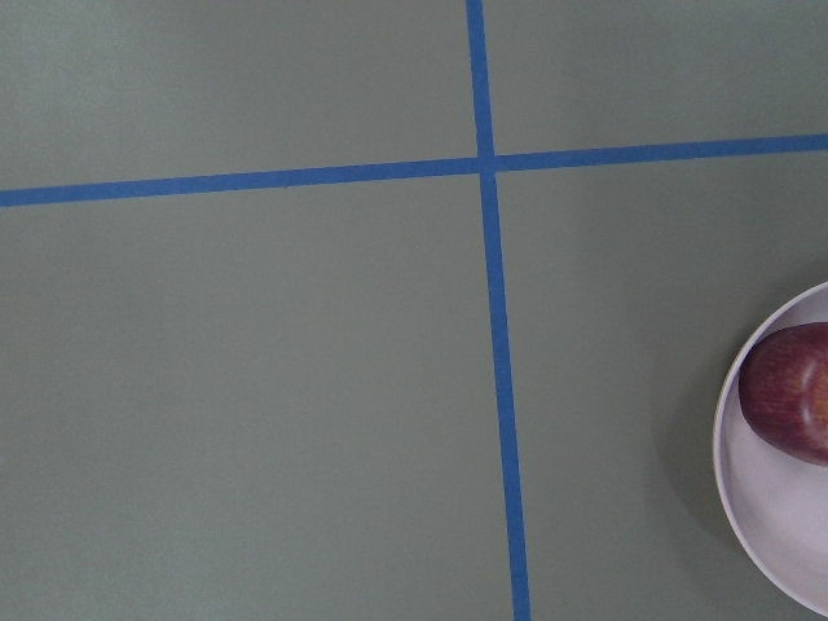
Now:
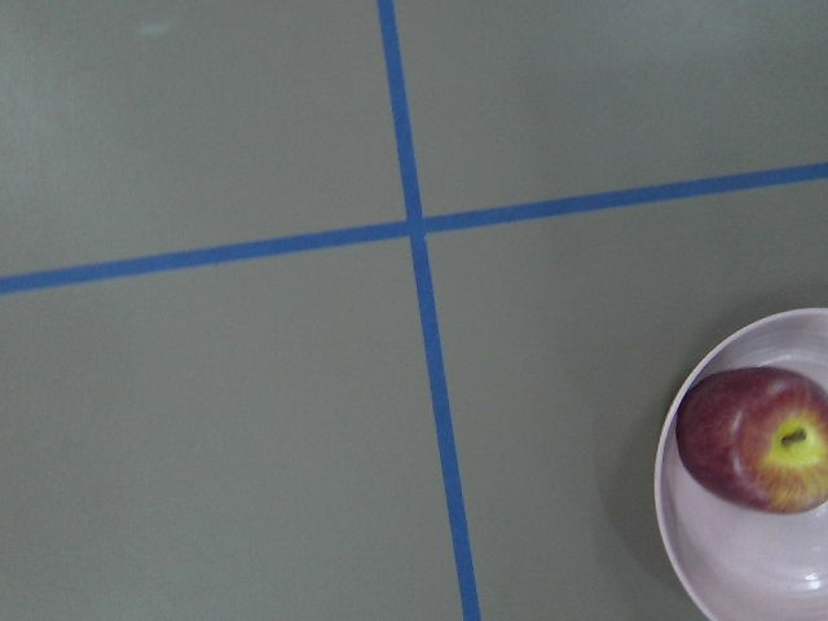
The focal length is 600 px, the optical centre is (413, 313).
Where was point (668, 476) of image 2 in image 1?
[726, 427]
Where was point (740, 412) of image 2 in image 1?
[814, 361]
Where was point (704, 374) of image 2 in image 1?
[772, 329]
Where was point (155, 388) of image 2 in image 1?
[222, 308]
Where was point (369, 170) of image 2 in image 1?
[443, 103]
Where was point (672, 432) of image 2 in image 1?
[735, 382]
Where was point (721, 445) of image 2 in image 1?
[791, 393]
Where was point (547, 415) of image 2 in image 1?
[608, 360]
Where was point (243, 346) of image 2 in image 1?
[309, 272]
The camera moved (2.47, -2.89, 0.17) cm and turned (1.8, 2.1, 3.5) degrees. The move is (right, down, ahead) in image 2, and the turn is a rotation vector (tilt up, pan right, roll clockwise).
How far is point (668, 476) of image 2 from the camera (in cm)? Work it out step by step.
Match in image 1: (726, 427)
Lens distortion: small
With the camera's turn undone = (726, 427) rotated by (-1.8, -2.1, -3.5) degrees = (707, 426)
Shift in y = 426 − 476 = -50 px
Pixels from centre = 426 − 313 = 113 px
Depth = (focal length × move down − pixels from centre × move ahead) ÷ shift = (600 × (-2.89) − 113 × 0.17) ÷ (-50) = (-1734 − 19.21) ÷ (-50) = -1753.21 ÷ (-50) = 35.1 cm
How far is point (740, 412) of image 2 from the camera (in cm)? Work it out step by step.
Match in image 1: (814, 361)
Lens distortion: small
With the camera's turn undone = (814, 361) rotated by (-1.8, -2.1, -3.5) degrees = (787, 355)
Shift in y = 355 − 412 = -57 px
Pixels from centre = 355 − 313 = 42 px
Depth = (focal length × move down − pixels from centre × move ahead) ÷ shift = (600 × (-2.89) − 42 × 0.17) ÷ (-57) = (-1734 − 7.14) ÷ (-57) = -1741.14 ÷ (-57) = 30.5 cm
